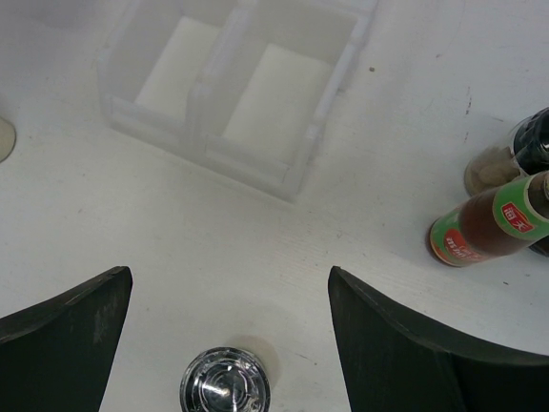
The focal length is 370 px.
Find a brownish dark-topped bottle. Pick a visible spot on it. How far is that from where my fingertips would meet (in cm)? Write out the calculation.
Where the fingertips would meet: pixel (228, 276), depth ≈ 14.9 cm
Brownish dark-topped bottle: pixel (503, 219), depth ≈ 24.7 cm
Forward = object depth − fingertip depth = 24.7 − 14.9 = 9.8 cm
Right of the fingertips ≈ 18.0 cm
Down from the fingertips ≈ -2.6 cm
Total distance = √(forward² + right² + down²) = √(9.8² + 18.0² + (-2.6)²) = 20.7 cm
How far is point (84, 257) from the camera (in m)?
0.43
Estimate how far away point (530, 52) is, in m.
0.40
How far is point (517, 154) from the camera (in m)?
0.30
